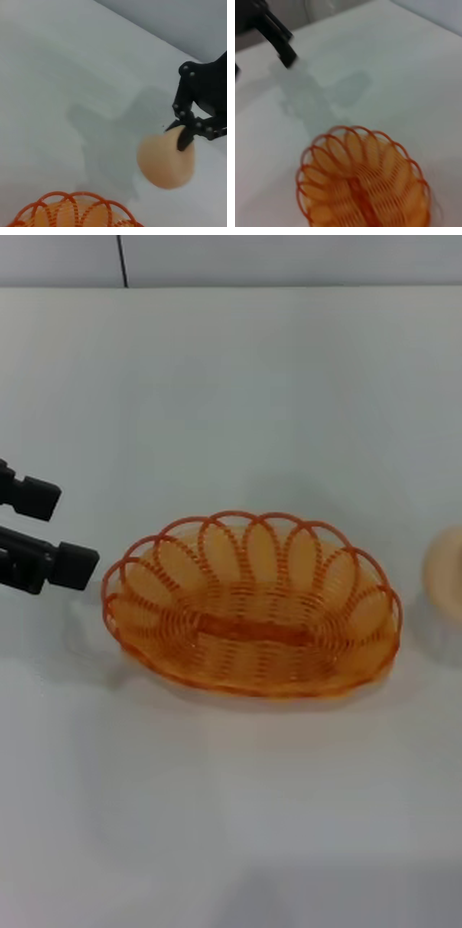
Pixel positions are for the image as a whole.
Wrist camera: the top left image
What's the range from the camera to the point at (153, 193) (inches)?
19.9 in
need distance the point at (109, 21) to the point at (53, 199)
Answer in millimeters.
509 mm
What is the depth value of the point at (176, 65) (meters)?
0.821 m
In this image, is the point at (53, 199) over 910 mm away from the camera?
no
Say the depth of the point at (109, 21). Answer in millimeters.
848 mm
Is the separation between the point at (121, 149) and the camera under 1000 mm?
yes
